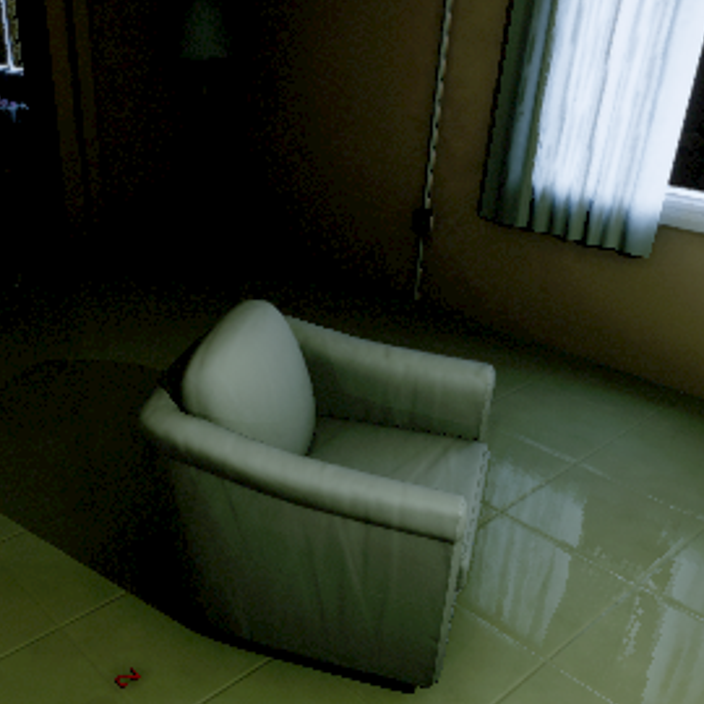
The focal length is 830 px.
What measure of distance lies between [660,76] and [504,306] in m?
1.28

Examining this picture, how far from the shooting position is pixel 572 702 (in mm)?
2307

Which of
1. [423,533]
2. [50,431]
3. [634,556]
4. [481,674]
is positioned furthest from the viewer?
[50,431]

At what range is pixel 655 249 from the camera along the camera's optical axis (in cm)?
397

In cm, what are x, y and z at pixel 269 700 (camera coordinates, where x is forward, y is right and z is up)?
(219, -23, -95)

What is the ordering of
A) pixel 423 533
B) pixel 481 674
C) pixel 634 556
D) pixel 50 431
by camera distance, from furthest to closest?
pixel 50 431 > pixel 634 556 > pixel 481 674 > pixel 423 533

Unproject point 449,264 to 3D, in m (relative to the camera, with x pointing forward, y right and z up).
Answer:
(4.72, 0.48, 0.44)

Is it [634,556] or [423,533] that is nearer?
[423,533]

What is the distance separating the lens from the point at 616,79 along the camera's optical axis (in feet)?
12.6

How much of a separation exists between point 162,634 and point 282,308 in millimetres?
2582

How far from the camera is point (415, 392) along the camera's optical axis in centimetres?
261

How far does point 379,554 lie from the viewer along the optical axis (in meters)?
2.02

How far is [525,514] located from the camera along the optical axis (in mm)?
3084

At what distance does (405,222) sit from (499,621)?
8.99 feet

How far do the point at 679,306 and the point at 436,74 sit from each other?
1626 millimetres

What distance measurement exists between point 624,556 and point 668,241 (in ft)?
5.19

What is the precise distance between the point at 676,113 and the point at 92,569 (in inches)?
114

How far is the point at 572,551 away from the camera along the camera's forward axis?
2.91m

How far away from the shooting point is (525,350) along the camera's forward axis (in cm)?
437

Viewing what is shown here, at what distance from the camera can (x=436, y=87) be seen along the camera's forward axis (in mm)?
4451

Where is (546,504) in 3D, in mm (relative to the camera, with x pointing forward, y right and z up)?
(3154, 673, -567)

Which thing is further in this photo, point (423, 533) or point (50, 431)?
point (50, 431)
